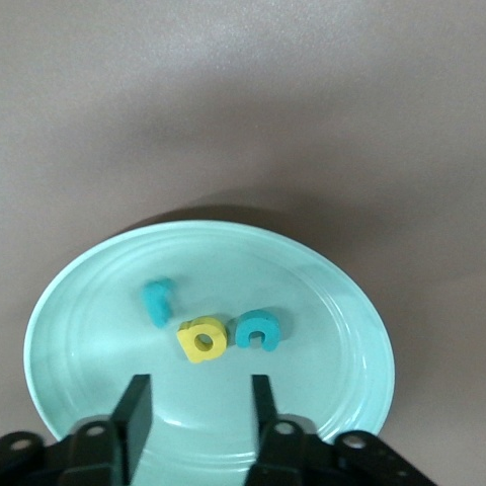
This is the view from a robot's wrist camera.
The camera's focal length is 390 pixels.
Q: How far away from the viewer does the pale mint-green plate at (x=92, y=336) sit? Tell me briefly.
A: I'd say 22.2 cm.
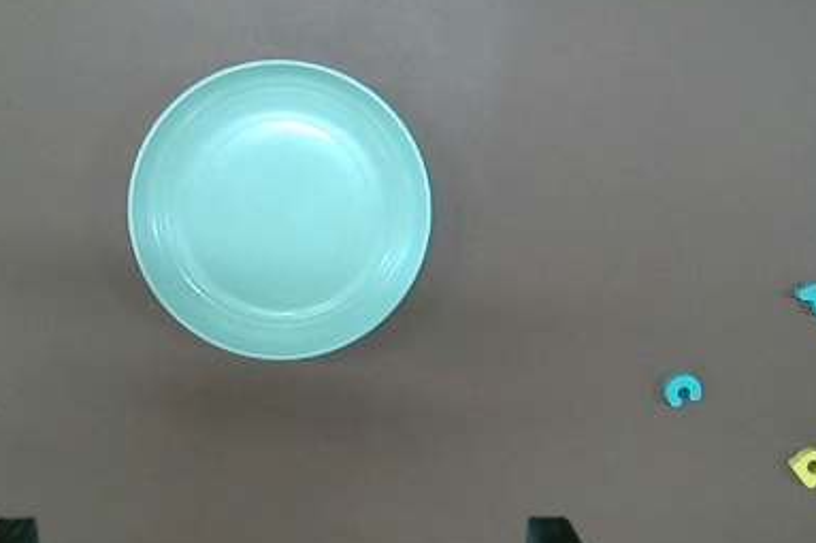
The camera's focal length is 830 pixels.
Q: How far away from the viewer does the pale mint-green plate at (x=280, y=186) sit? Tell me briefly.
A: I'd say 55.8 cm.
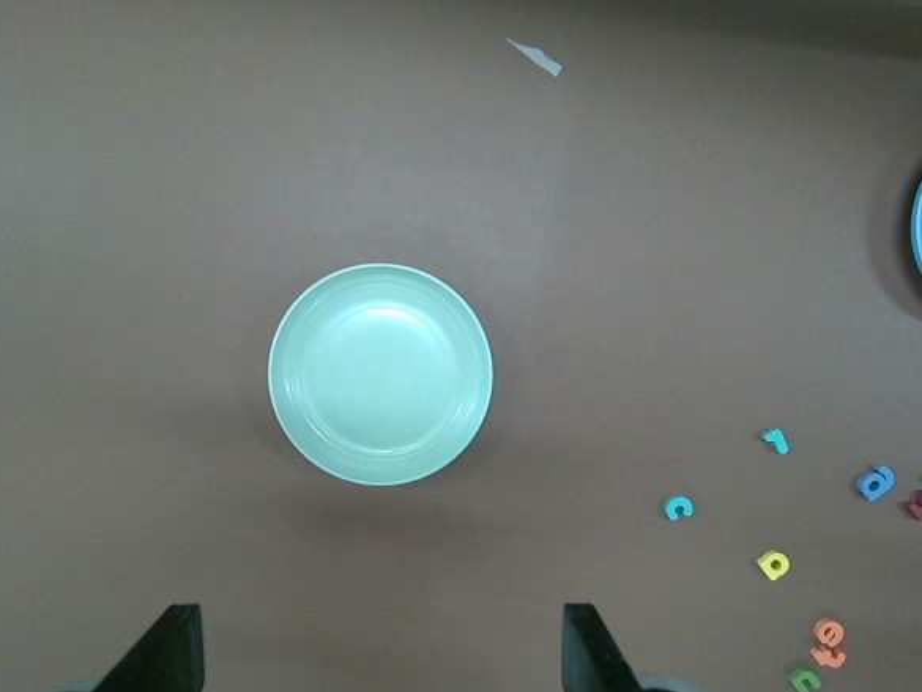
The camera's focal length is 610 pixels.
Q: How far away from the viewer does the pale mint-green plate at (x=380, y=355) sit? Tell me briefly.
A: I'd say 55.7 cm.
